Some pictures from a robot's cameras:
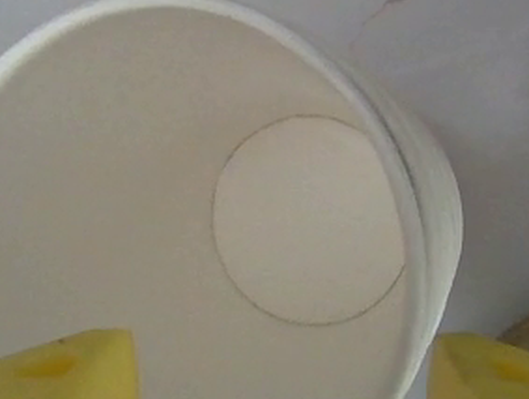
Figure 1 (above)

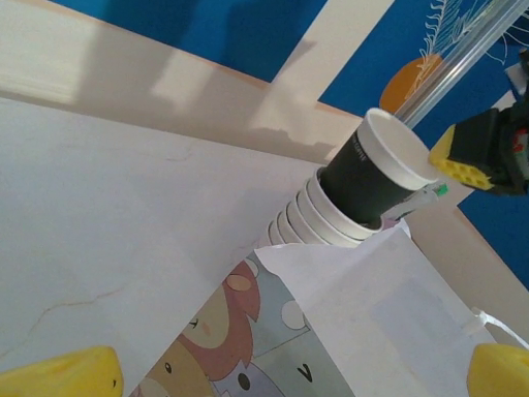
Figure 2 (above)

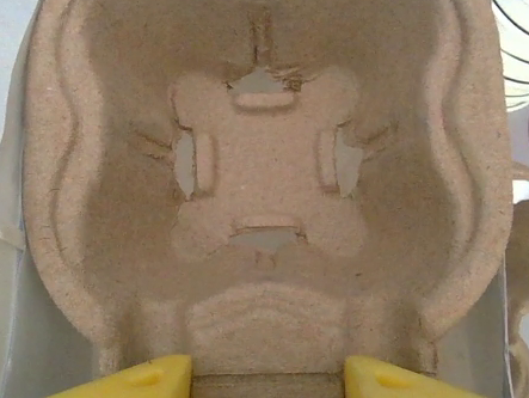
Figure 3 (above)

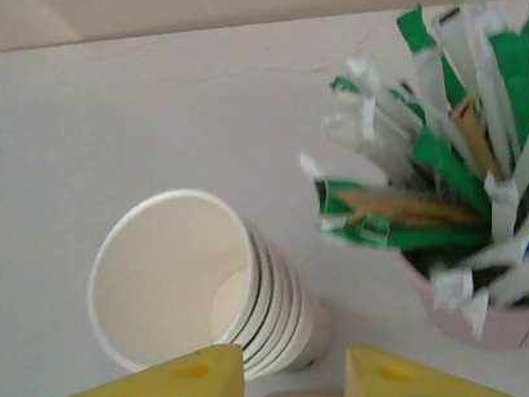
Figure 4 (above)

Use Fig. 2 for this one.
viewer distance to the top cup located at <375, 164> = 0.34 m
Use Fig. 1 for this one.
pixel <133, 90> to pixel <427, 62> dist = 0.18 m
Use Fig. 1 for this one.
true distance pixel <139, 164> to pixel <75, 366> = 0.11 m
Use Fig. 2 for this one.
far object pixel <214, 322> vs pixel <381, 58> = pixel <381, 58>
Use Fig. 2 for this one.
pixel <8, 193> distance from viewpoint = 0.42 m
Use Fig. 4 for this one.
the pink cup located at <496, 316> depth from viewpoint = 0.22 m
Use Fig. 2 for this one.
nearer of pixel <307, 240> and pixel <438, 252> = pixel <307, 240>
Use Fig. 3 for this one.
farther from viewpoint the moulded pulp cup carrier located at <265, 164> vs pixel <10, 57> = pixel <10, 57>
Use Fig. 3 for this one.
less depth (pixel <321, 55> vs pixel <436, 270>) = pixel <436, 270>
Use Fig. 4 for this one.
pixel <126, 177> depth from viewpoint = 0.53 m
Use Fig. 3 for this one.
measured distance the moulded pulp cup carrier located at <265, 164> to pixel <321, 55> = 0.03 m
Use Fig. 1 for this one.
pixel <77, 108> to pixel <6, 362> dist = 0.08 m
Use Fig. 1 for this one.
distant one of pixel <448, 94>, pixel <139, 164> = pixel <448, 94>
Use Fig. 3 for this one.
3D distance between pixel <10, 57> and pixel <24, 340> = 0.36 m
